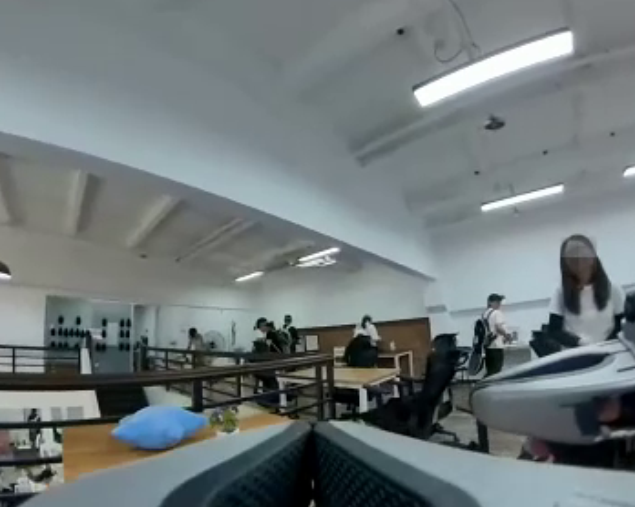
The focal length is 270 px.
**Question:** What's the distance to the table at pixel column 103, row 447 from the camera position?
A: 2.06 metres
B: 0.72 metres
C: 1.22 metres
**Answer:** B

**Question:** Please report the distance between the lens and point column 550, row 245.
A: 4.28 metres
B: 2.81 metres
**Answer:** A

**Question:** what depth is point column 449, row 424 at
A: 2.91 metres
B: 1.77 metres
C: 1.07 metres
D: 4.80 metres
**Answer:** A

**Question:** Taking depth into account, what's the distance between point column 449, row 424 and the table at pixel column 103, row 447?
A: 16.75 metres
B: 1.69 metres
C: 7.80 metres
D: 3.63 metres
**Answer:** D

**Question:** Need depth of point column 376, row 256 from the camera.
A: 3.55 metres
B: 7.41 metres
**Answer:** A

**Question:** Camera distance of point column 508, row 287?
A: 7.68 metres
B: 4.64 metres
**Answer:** B

